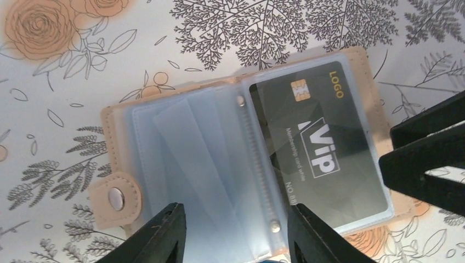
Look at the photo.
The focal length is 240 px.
- Shove the black card at 307,115 away from the thin leaf at 122,42: does it go right or left in this picture?
- Right
- If a cover slid in from the right edge of the image, would the shiny metal snap at 115,194 be hidden after or before the black card at 307,115?
- After
- Which way, right or left, should the thin leaf at 122,42 be pushed, as seen from the camera, to bring it to the middle of the picture?
- Right
- If the image is read out row by row starting from the top, is the thin leaf at 122,42 reached after the shiny metal snap at 115,194?
- No
- Suppose the tan holder at 110,217 and the black card at 307,115 traded containers that were each made to measure. Which would end up with spare room, the black card at 307,115 or the tan holder at 110,217?
- The tan holder
